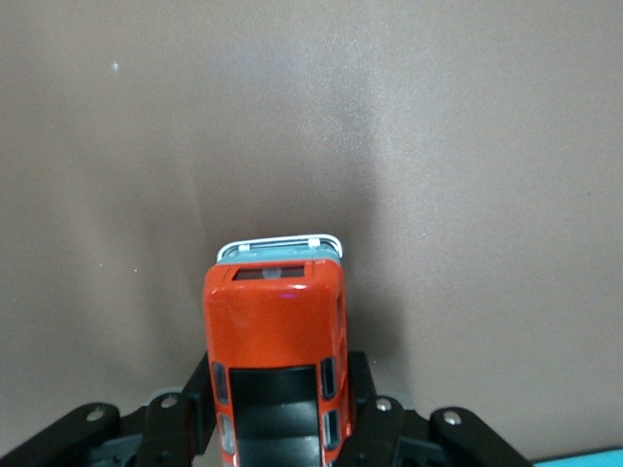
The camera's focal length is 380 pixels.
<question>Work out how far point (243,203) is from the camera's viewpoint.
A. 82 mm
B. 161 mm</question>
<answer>B</answer>
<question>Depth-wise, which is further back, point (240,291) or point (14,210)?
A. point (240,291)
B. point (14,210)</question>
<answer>B</answer>
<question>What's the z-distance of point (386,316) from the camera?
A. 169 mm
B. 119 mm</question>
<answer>A</answer>
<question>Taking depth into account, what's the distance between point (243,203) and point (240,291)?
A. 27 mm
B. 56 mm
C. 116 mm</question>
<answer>B</answer>
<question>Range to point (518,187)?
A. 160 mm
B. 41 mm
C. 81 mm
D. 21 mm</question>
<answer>A</answer>
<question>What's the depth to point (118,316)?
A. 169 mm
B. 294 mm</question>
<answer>A</answer>
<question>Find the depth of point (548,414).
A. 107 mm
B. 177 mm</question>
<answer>B</answer>
